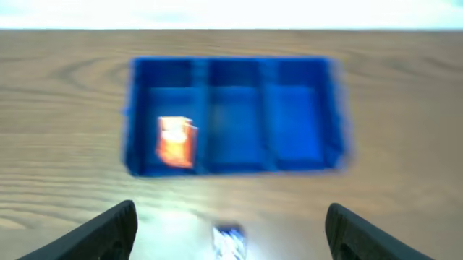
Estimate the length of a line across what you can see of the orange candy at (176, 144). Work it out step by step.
Real size: about 7.6 cm
Edges: (176, 166), (177, 115)
Size in the image = sqrt((177 - 176)^2 + (166 - 115)^2) = 51 px
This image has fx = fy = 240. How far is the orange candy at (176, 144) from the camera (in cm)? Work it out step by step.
Depth = focal length * real size / size in the image = 240 * 7.6 / 51 = 35.8 cm
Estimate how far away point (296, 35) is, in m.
0.48
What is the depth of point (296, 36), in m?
0.48
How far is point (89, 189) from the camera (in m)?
0.36
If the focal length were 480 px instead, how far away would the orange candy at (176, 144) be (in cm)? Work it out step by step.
Depth = focal length * real size / size in the image = 480 * 7.6 / 51 = 71.5 cm
